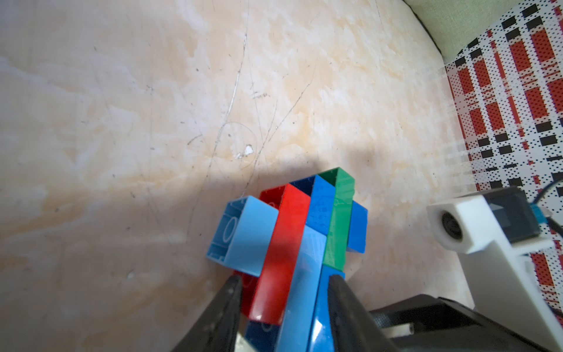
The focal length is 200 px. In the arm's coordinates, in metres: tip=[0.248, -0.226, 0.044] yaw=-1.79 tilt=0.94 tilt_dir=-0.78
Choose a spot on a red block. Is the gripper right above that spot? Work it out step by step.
Red block: pixel (292, 219)
Where the gripper would land: (281, 285)
Gap right in the image ≈ 0.006 m
Gap up in the image ≈ 0.030 m
Image right, in the arm's axes = (cos(yaw), sin(yaw)) = (cos(-1.79), sin(-1.79)) = (-0.217, -0.976)
Image up, in the arm's axes = (-sin(yaw), cos(yaw)) = (0.976, -0.217)
Move = gap right · image right + gap up · image up = 0.006 · (-0.217, -0.976) + 0.030 · (0.976, -0.217) = (0.028, -0.012) m
Target = tip + move = (0.248, -0.226) + (0.028, -0.012) = (0.276, -0.238) m
Distance to move = √(0.028² + (-0.012)²) = 0.030 m
Lined up (within 0.02 m)? 0.030 ≥ 0.02, so no
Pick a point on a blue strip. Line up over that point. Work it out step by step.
Blue strip: pixel (304, 289)
Where the gripper would land: (281, 285)
Gap right in the image ≈ 0.014 m
Gap up in the image ≈ -0.003 m
Image right, in the arm's axes = (cos(yaw), sin(yaw)) = (cos(-1.79), sin(-1.79)) = (-0.217, -0.976)
Image up, in the arm's axes = (-sin(yaw), cos(yaw)) = (0.976, -0.217)
Move = gap right · image right + gap up · image up = 0.014 · (-0.217, -0.976) + (-0.003) · (0.976, -0.217) = (-0.006, -0.013) m
Target = tip + move = (0.248, -0.226) + (-0.006, -0.013) = (0.242, -0.239) m
Distance to move = √((-0.006)² + (-0.013)²) = 0.014 m
Lined up already (within 0.02 m)? 0.014 < 0.02, so yes
